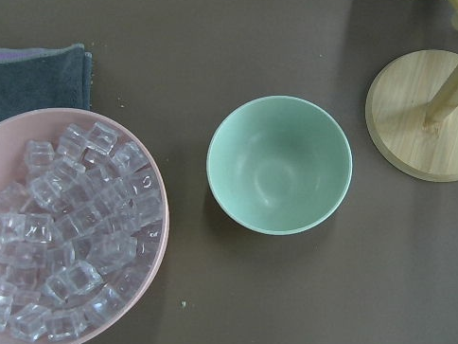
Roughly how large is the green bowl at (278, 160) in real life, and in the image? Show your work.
Real size ≈ 13.3 cm
Opposite edges: (207, 165), (351, 165)
Size in pixels = 351 − 207 = 144 px
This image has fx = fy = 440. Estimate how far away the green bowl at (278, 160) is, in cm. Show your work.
Distance from the camera = focal length × real size / size in pixels = 440 × 13.3 / 144 = 40.6 cm
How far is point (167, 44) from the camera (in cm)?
50.1
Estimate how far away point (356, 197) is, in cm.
45.3
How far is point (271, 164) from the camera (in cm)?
44.9
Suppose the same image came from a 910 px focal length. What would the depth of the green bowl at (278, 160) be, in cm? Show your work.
Distance from the camera = focal length × real size / size in pixels = 910 × 13.3 / 144 = 84.0 cm
